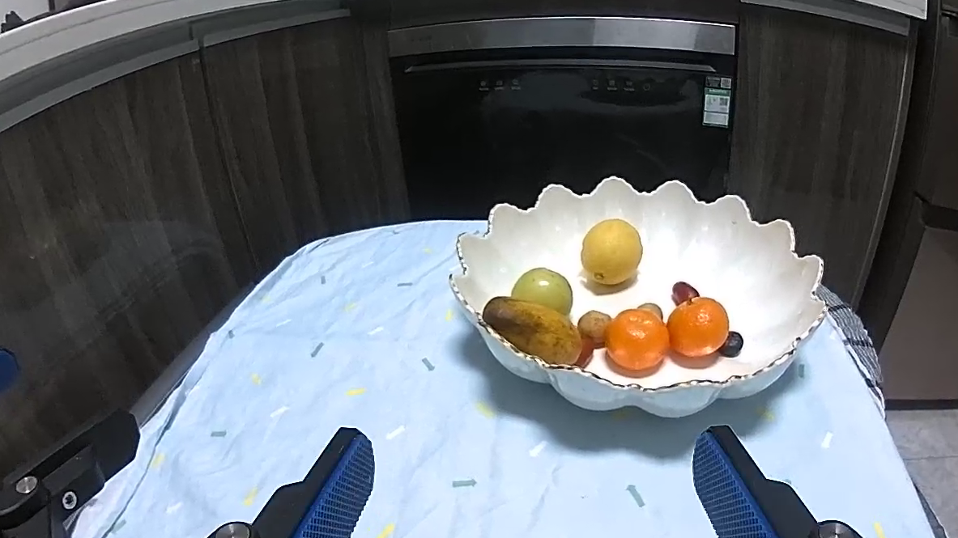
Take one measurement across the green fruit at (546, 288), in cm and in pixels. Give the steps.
Physical span ~ 4.2 cm
Edge pixels: (518, 279), (572, 297)
Span in pixels = sqrt((572 - 518)**2 + (297 - 279)**2) = 57 px
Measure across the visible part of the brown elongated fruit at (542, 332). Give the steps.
Physical span ~ 6.9 cm
Edge pixels: (485, 307), (581, 349)
Span in pixels = sqrt((581 - 485)**2 + (349 - 307)**2) = 105 px
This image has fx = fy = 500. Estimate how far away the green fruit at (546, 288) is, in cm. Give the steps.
Depth = focal length * physical span / span in pixels = 500 * 4.2 / 57 = 36.8 cm
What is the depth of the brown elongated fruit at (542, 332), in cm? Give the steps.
Depth = focal length * physical span / span in pixels = 500 * 6.9 / 105 = 32.9 cm
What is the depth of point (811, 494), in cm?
24.8
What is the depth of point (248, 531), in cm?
7.1
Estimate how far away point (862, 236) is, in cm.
79.9
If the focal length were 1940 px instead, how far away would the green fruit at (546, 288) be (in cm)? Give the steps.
Depth = focal length * physical span / span in pixels = 1940 * 4.2 / 57 = 142.9 cm
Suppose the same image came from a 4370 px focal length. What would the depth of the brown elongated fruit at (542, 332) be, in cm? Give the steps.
Depth = focal length * physical span / span in pixels = 4370 * 6.9 / 105 = 287.2 cm
